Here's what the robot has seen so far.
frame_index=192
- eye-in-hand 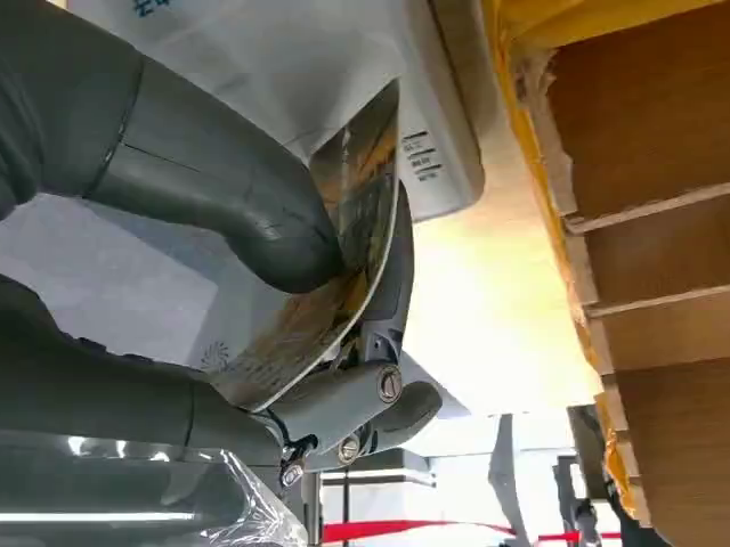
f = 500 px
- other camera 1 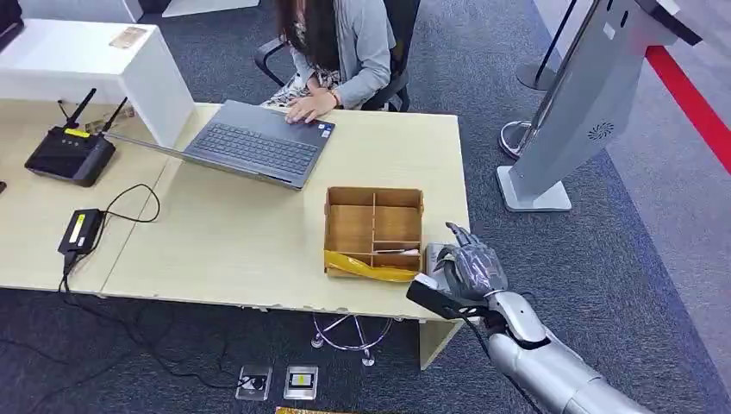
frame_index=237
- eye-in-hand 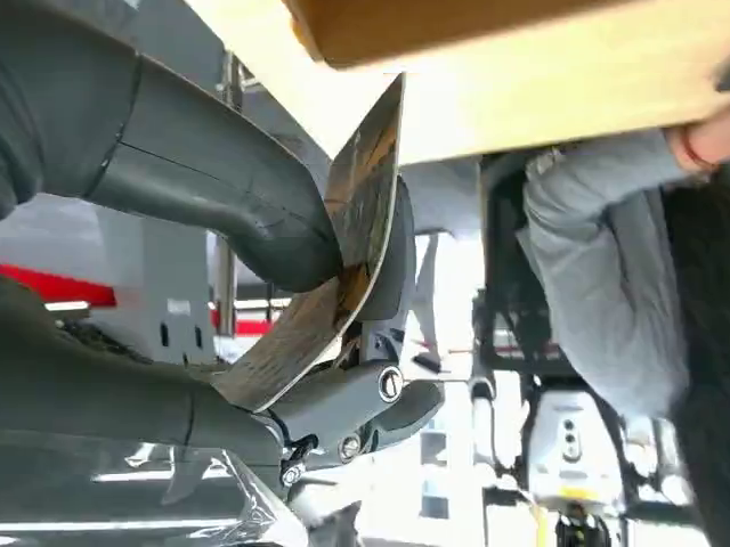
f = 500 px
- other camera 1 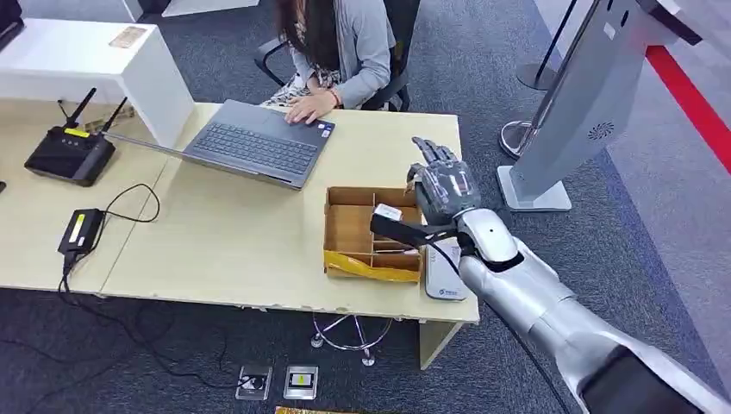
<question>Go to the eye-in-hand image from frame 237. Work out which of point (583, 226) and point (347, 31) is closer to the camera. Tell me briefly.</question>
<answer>Point (347, 31), I think.</answer>
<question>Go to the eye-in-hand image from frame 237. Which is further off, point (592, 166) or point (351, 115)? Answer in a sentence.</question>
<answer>Point (592, 166) is deeper.</answer>
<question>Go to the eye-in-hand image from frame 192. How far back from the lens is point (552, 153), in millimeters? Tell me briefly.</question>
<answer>Close to 97 millimeters.</answer>
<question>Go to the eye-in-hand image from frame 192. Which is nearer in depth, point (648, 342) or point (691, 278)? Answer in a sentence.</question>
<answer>That would be point (691, 278).</answer>
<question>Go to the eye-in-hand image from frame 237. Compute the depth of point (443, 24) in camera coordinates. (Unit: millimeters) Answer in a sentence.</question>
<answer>That's 161 millimeters.</answer>
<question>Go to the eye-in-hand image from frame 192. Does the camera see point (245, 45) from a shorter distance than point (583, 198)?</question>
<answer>no</answer>
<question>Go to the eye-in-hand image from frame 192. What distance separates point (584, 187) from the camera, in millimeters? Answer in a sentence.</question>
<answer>It's about 106 millimeters away.</answer>
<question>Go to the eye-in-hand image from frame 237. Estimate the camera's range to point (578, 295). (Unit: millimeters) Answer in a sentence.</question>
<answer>I'd estimate 649 millimeters.</answer>
